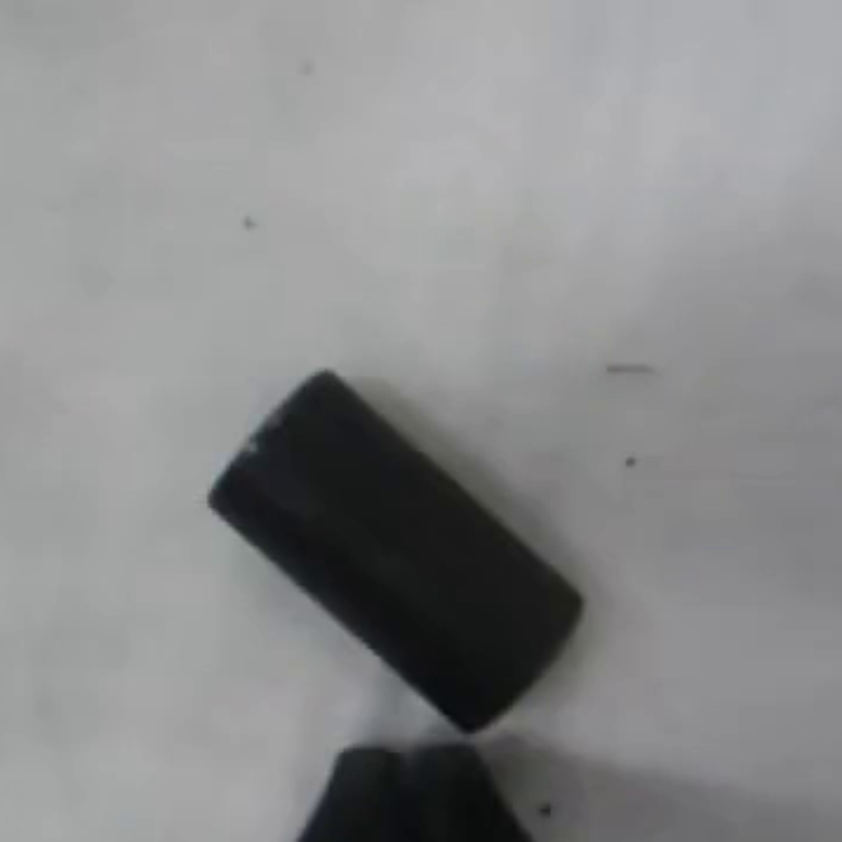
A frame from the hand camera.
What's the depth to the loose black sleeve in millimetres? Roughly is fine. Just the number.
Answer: 111
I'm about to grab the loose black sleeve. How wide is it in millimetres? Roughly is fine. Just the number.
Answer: 18
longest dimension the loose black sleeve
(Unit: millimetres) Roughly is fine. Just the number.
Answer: 36
